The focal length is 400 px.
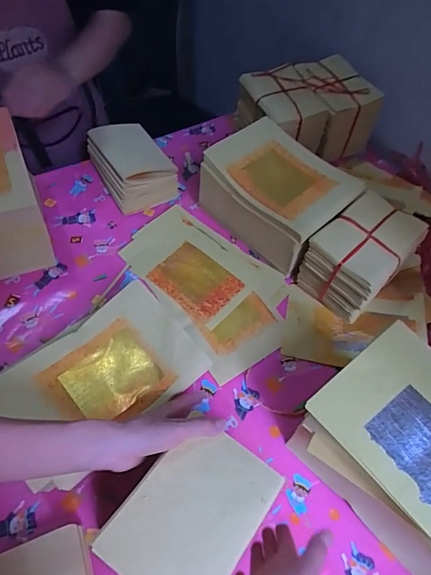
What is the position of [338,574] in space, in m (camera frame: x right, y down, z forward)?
(0.153, 0.359, 0.498)

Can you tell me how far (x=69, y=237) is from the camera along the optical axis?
731mm

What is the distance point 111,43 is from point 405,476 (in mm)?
827

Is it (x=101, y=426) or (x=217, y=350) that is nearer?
(x=101, y=426)

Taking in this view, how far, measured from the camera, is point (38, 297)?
0.66 meters

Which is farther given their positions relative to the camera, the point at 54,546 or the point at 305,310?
the point at 305,310

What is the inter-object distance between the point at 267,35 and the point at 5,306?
1225 mm

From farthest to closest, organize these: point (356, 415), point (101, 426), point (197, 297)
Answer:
point (197, 297), point (356, 415), point (101, 426)

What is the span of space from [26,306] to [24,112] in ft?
1.02

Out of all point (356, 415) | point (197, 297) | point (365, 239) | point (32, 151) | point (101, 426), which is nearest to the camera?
point (101, 426)

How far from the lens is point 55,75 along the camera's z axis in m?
0.67

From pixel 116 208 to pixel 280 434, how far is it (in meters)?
0.50

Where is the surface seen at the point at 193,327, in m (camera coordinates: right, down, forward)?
(-0.036, 0.065, 0.648)

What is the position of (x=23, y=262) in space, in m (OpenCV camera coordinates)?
(-0.319, -0.042, 0.662)

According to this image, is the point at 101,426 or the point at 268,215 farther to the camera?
the point at 268,215

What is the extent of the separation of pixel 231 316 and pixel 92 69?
1.703 feet

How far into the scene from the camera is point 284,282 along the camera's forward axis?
70.9 centimetres

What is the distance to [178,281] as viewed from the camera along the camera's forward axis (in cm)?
69.5

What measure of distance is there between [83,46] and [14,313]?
0.50m

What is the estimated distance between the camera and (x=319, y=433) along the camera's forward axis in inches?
18.63

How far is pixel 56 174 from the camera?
31.74 inches

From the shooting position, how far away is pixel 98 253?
720mm

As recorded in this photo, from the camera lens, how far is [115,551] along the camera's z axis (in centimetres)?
36.5
